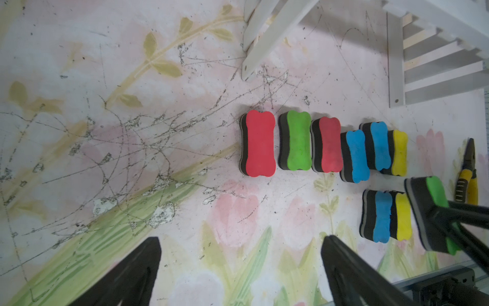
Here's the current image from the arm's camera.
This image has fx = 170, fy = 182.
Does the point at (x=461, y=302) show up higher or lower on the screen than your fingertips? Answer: lower
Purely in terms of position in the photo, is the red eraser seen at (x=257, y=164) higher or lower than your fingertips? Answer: higher
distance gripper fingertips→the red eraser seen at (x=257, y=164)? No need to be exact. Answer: 11 centimetres
